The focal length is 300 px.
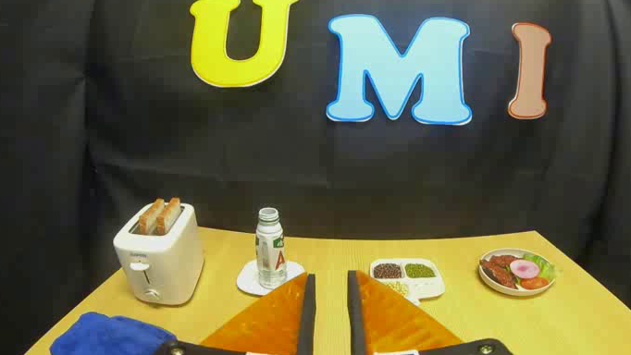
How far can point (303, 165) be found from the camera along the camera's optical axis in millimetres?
824

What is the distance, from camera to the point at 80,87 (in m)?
0.769

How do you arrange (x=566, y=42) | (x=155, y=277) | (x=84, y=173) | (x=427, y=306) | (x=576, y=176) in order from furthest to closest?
(x=84, y=173)
(x=576, y=176)
(x=566, y=42)
(x=427, y=306)
(x=155, y=277)

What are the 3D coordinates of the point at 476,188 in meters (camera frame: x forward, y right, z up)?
(0.813, 0.474, -0.044)

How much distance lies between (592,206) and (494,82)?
69.6cm

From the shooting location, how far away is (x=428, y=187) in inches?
32.29

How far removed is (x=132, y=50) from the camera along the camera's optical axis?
29.26 inches

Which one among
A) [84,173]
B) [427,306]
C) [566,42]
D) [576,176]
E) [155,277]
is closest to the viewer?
[155,277]

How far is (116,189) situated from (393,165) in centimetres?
91.8

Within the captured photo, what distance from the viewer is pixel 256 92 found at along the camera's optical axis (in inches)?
30.23

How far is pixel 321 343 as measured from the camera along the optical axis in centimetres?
45.6

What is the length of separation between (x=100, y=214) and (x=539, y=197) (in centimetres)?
156.0

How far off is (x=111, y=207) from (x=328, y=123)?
84.3 cm

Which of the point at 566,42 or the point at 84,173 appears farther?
the point at 84,173

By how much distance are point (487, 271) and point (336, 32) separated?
790 millimetres

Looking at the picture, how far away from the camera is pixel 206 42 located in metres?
0.725

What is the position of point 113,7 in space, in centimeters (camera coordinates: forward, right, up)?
(69.7, -70.9, 63.6)

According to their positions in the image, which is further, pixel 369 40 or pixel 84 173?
pixel 84 173

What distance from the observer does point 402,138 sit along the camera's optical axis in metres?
0.780

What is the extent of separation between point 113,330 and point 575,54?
1.411 meters

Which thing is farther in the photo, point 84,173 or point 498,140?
point 84,173

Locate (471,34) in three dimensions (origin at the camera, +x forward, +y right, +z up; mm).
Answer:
(668, 428, 448)

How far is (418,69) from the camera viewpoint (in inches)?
28.14
